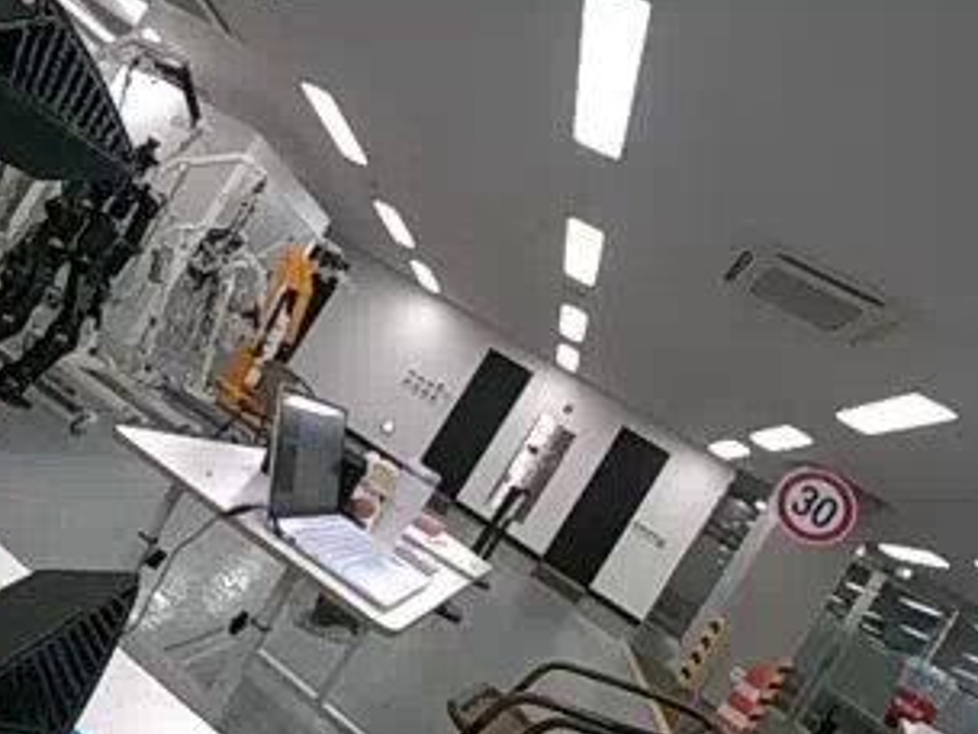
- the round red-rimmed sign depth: 4.3 m.
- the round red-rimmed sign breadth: 0.5 m.
